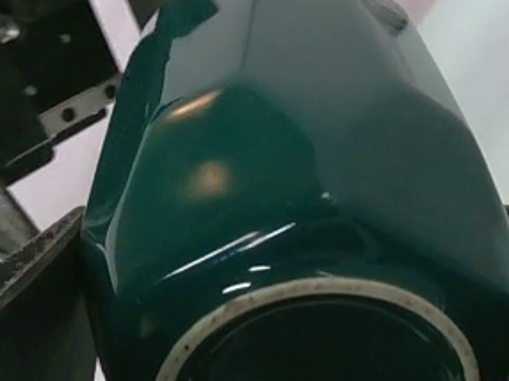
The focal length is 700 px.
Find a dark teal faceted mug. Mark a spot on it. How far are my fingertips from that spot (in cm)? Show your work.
Where the fingertips would meet: at (303, 220), depth ~ 14.9 cm
Dark teal faceted mug: at (298, 243), depth ~ 9.3 cm
Forward = object depth - fingertip depth = 9.3 - 14.9 = -5.6 cm
Right of the fingertips ~ 0.0 cm
Down from the fingertips ~ -0.3 cm
Total distance = sqrt(forward**2 + right**2 + down**2) = sqrt((-5.6)**2 + 0.0**2 + (-0.3)**2) = 5.6 cm
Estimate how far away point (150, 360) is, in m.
0.10
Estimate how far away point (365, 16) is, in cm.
14.4
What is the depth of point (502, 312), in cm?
10.2
